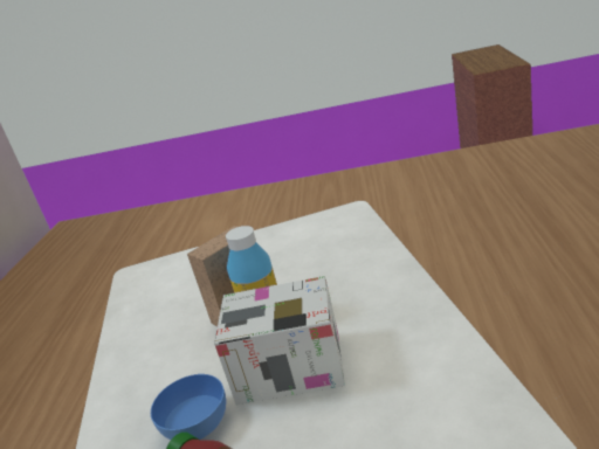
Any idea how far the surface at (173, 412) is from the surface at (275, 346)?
12.4 centimeters

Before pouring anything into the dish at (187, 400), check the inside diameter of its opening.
6.7 centimeters

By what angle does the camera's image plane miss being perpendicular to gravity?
64°

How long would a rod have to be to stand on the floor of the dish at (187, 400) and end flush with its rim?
2.2 centimeters

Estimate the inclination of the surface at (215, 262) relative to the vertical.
0°

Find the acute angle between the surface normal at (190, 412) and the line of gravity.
0°

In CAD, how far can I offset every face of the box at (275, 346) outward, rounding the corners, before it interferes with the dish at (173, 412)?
0.5 centimeters

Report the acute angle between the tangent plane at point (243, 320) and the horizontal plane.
0°

